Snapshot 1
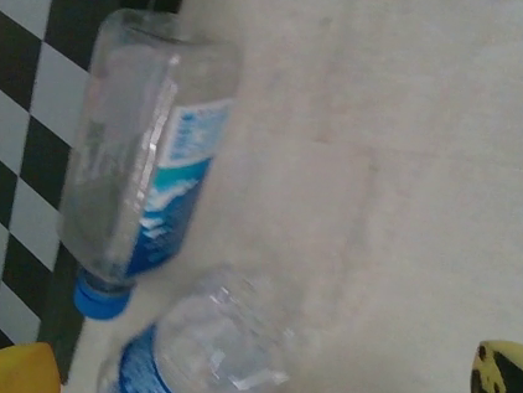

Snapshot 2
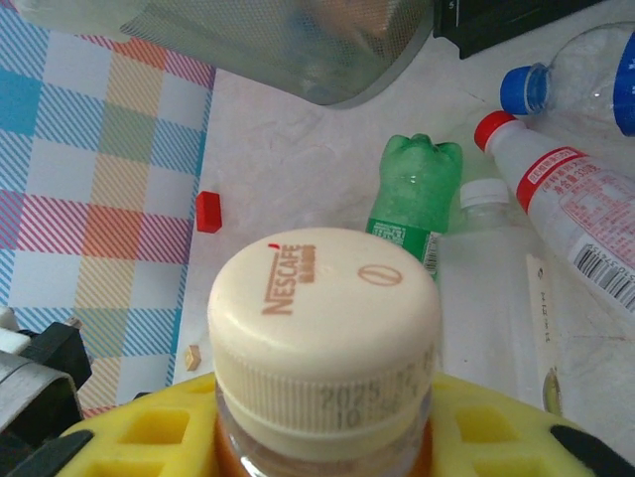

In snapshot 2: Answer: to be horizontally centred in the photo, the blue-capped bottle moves left.
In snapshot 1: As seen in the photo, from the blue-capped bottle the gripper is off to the right.
